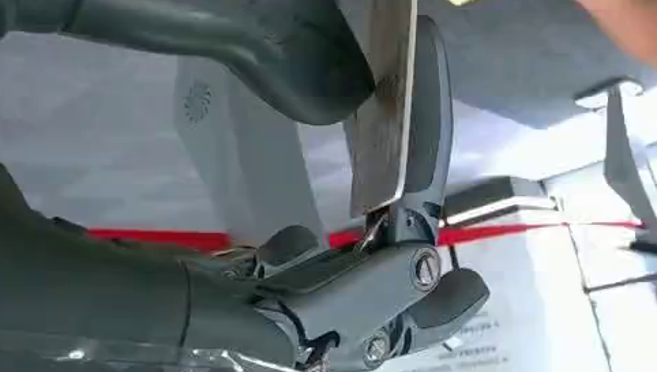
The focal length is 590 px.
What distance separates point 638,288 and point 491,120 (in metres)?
2.344

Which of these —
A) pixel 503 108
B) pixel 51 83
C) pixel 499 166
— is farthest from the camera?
pixel 499 166

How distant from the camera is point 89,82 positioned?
85.48 inches

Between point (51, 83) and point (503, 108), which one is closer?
point (51, 83)

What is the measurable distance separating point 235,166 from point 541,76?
7.188 feet

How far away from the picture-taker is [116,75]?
84.46 inches

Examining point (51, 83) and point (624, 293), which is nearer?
point (51, 83)

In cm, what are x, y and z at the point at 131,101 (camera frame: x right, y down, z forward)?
(-77.7, -33.9, 236.8)

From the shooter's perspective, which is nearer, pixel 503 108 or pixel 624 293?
pixel 503 108

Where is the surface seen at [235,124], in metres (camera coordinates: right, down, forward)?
(-0.189, -0.127, 1.218)

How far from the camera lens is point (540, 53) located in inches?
103.48

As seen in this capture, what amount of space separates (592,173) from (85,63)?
14.155ft

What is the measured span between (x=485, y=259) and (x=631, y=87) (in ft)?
6.889

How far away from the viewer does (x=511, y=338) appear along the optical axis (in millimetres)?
4733

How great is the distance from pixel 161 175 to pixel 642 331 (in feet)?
12.820

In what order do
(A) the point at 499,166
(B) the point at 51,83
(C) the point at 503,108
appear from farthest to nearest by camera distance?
(A) the point at 499,166, (C) the point at 503,108, (B) the point at 51,83

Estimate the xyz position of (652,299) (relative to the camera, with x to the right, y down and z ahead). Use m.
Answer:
(2.600, 0.909, 4.635)

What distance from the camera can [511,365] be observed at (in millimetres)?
4696

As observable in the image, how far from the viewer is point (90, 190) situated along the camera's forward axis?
3.309 m

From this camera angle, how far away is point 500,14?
219.9 cm

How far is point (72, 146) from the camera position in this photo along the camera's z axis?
8.861 ft

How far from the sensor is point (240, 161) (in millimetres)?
1195

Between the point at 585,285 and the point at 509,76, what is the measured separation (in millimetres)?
2900
